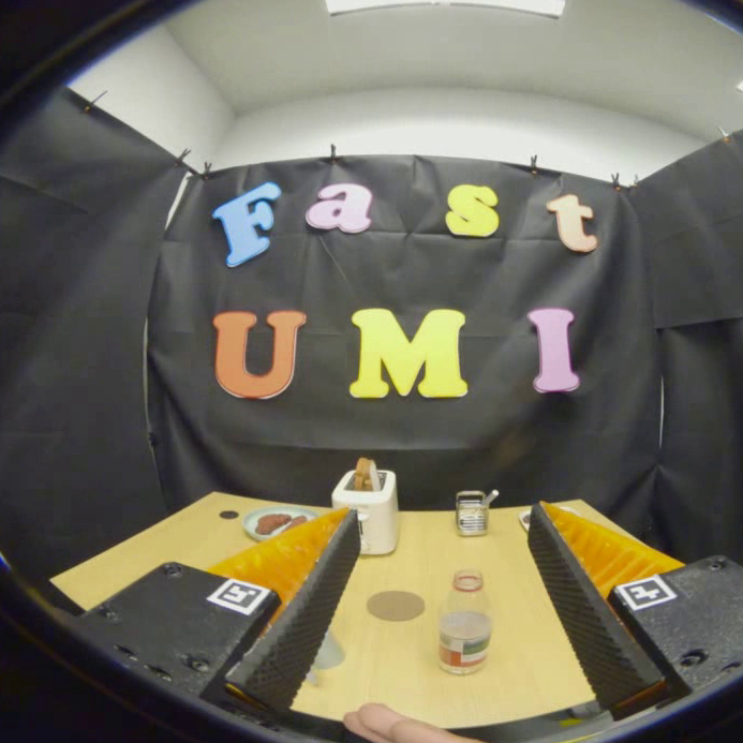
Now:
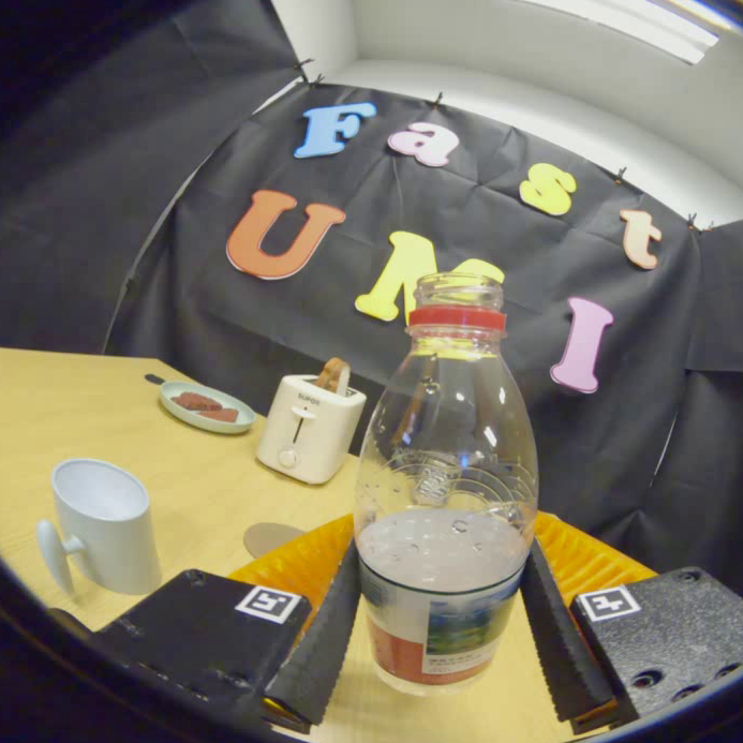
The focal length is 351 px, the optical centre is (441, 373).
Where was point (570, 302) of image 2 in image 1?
[531, 317]
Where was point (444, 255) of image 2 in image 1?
[405, 318]
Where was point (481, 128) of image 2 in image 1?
[386, 169]
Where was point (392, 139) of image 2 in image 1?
[310, 216]
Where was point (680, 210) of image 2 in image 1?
[602, 175]
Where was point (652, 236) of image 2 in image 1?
[584, 216]
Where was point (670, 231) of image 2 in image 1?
[599, 201]
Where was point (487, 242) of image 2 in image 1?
[437, 289]
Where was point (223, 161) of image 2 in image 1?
[166, 295]
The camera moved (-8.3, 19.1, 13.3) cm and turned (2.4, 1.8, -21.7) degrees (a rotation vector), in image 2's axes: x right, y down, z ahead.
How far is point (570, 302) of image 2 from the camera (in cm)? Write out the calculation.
Same point in image 1: (531, 317)
Lens distortion: too large to triangulate
Depth by eye ≈ 96.8 cm
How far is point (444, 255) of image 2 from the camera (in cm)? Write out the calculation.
Same point in image 1: (405, 318)
Lens distortion: too large to triangulate
Depth by eye ≈ 92.5 cm
